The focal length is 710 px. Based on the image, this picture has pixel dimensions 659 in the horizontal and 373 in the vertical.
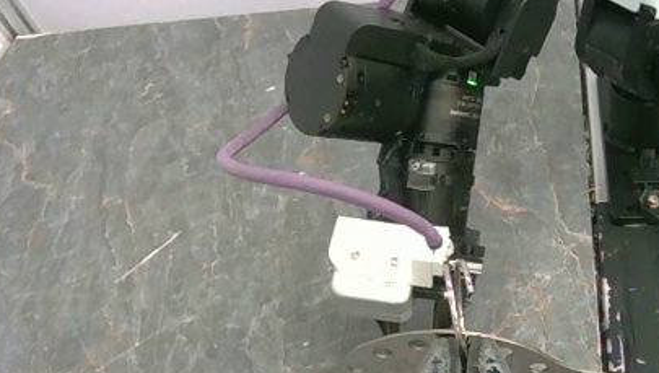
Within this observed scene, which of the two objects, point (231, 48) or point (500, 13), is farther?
point (231, 48)

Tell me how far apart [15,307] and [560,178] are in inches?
19.16

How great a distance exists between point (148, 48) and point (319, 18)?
0.571m

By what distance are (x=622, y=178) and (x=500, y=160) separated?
114mm

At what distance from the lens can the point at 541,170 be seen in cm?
60.7

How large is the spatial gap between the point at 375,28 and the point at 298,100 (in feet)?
0.192

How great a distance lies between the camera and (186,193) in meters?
0.710

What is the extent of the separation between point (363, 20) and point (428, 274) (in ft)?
0.435

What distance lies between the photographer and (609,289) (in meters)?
0.502

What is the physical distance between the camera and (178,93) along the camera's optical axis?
0.831 metres

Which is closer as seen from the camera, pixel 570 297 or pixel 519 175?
pixel 570 297

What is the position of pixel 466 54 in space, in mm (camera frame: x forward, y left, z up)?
(395, -77, 73)

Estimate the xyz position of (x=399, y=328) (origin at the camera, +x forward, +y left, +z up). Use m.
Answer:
(0.483, -0.049, -0.098)

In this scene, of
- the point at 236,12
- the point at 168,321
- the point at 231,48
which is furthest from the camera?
the point at 236,12

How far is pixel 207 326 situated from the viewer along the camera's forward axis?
1.931ft

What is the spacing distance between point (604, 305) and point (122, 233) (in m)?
0.439

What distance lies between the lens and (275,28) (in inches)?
34.51

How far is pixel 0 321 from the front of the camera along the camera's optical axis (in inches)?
25.86

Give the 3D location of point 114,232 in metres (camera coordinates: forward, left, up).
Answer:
(0.699, 0.193, -0.045)

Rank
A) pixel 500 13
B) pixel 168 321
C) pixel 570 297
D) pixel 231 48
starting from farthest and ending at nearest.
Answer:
pixel 231 48 → pixel 168 321 → pixel 570 297 → pixel 500 13

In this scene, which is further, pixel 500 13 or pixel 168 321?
pixel 168 321

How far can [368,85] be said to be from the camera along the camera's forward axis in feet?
1.247

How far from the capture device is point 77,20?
103.0cm
